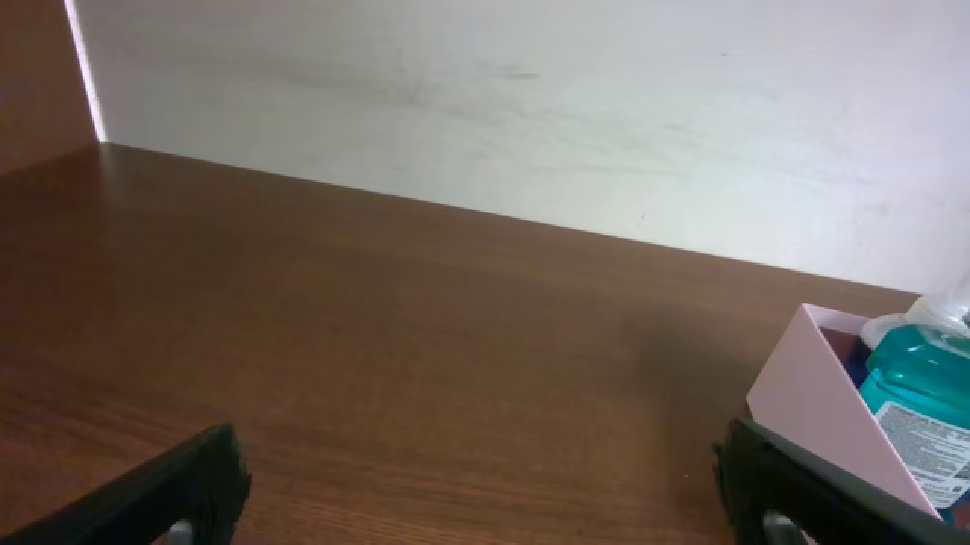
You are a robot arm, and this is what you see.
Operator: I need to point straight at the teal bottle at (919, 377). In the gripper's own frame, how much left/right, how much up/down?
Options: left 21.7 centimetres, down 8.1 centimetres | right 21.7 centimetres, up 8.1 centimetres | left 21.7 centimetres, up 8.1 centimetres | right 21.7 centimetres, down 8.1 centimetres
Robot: right 21.7 centimetres, down 8.1 centimetres
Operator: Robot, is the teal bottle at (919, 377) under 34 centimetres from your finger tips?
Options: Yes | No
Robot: Yes
